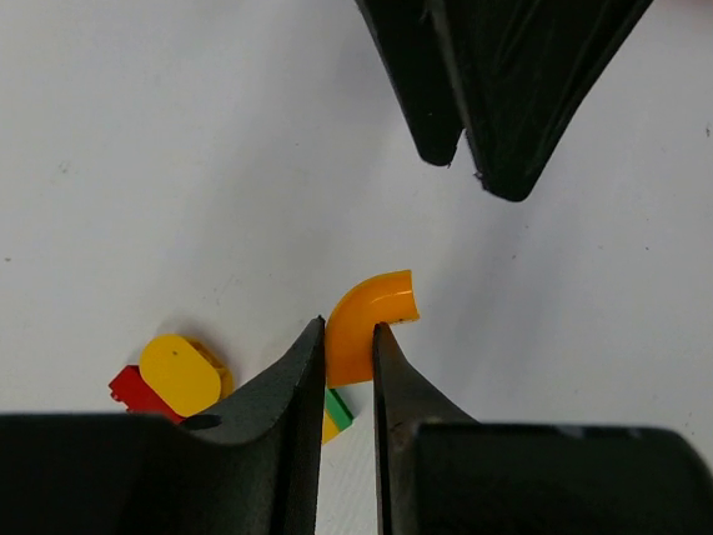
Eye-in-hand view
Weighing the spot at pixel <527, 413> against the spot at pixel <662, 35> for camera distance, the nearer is the spot at pixel <527, 413>.
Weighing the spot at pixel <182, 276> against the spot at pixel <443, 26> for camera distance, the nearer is the spot at pixel <443, 26>.
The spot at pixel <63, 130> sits forty-one centimetres from the camera.
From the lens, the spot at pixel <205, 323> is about thirty-seven centimetres away.
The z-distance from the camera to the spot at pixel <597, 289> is thirty-seven centimetres.
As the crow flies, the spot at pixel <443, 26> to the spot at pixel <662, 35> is forty centimetres.
